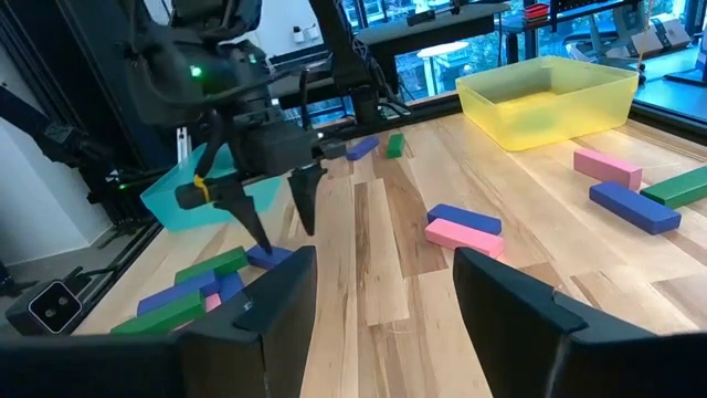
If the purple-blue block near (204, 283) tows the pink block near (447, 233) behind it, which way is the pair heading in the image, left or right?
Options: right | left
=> left
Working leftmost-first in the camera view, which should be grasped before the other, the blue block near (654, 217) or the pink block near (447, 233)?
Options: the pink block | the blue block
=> the pink block
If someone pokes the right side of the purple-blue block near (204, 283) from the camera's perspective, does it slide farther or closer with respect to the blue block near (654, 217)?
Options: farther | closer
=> farther
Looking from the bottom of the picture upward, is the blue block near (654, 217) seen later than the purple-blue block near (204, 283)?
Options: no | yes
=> yes
